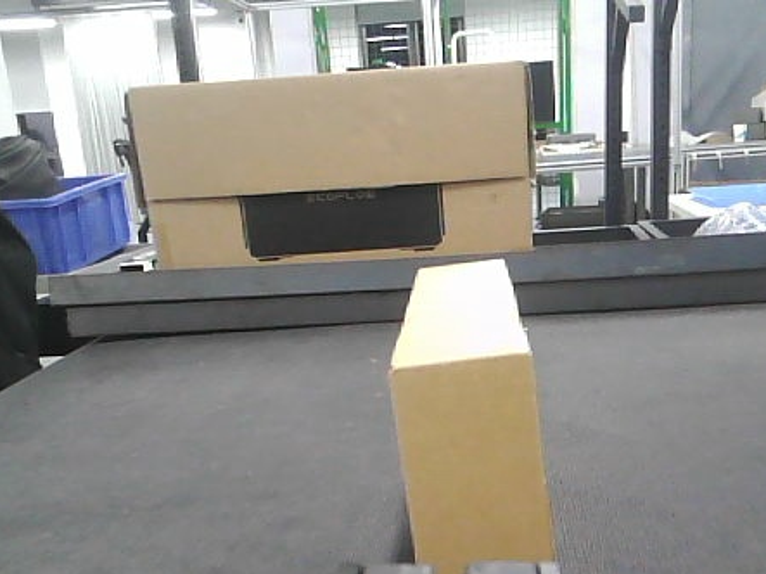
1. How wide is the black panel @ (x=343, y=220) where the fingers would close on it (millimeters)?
Something like 70 mm.
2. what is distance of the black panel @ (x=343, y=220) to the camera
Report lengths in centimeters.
Maybe 104.7 cm.
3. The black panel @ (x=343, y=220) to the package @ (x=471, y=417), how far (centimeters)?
Approximately 78.0 cm.
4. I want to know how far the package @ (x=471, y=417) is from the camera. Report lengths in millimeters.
The camera is 305 mm from the package @ (x=471, y=417).
